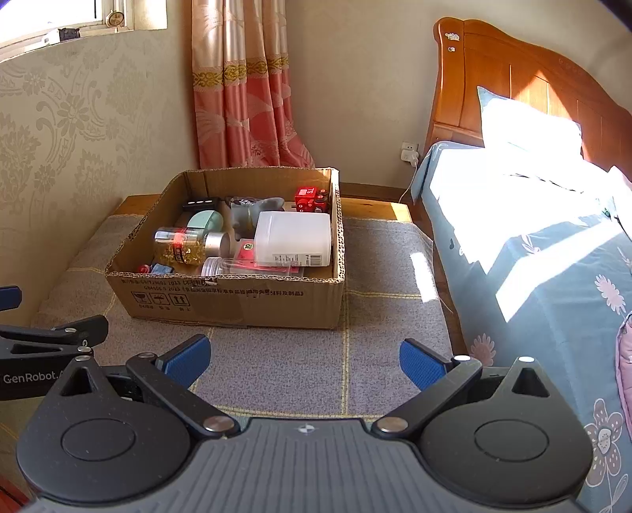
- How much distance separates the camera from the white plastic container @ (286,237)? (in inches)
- ~12.5 in.
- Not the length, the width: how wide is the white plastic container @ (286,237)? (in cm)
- ~8.3 cm.
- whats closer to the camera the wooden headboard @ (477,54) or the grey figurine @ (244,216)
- The grey figurine.
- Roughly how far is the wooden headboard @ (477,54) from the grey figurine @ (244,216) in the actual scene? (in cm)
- ~131.9 cm.
